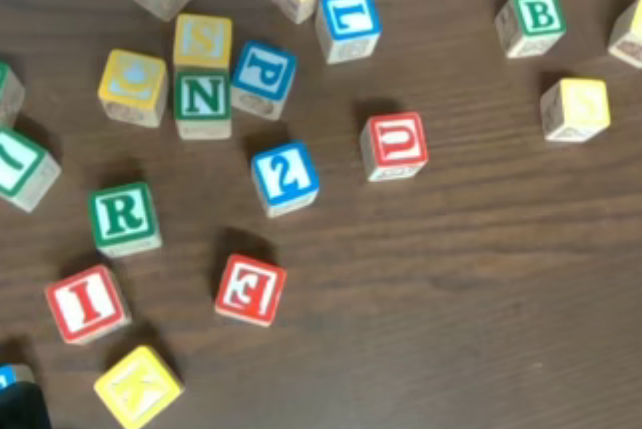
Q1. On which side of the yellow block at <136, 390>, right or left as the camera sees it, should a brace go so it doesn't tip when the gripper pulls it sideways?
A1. Right

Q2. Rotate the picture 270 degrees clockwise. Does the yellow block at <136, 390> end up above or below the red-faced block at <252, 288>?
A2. Below

